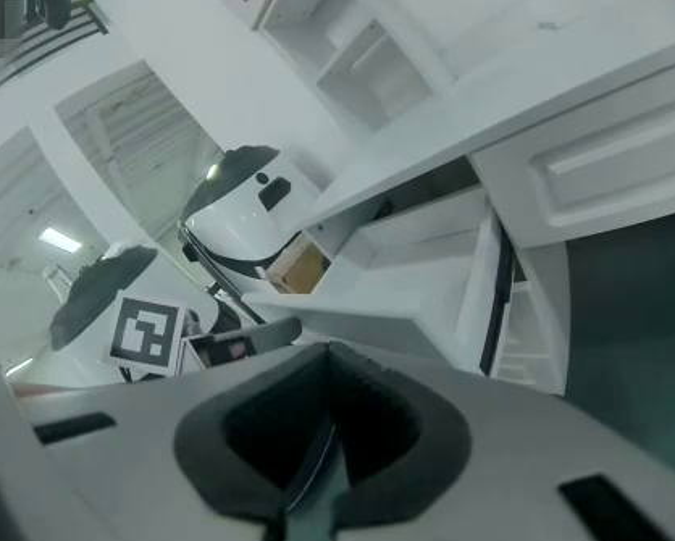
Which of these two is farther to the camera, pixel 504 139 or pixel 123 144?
pixel 123 144

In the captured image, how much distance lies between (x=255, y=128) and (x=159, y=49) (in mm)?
1009

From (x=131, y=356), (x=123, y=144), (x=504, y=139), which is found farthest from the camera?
(x=123, y=144)

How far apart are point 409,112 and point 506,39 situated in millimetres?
351

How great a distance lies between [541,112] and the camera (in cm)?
14.7

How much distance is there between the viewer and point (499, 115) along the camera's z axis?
7.23 inches

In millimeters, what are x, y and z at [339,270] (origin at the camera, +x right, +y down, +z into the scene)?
(5, 1, 547)

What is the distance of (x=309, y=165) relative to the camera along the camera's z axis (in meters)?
1.201

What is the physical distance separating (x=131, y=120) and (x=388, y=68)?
277.8 centimetres

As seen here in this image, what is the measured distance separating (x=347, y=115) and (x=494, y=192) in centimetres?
56.5

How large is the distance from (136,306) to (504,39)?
91.8 cm

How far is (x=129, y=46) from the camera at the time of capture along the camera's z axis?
1.022m

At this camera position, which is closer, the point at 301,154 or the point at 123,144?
the point at 301,154

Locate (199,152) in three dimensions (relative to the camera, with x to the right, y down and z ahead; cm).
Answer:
(-254.3, -208.6, 373.7)

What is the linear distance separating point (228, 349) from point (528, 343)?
496 millimetres

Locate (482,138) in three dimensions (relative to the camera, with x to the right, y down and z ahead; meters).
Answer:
(0.143, -0.123, 0.195)

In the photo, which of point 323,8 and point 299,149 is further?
point 299,149

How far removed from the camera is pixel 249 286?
97.2 cm

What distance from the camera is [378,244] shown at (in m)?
0.577

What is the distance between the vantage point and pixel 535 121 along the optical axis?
0.156 m

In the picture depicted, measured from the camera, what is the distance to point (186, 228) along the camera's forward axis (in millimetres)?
923

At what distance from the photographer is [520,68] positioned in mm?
228

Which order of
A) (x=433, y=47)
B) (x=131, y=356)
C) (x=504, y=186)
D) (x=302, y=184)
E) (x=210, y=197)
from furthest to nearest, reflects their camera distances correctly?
(x=302, y=184) > (x=210, y=197) > (x=433, y=47) > (x=504, y=186) > (x=131, y=356)
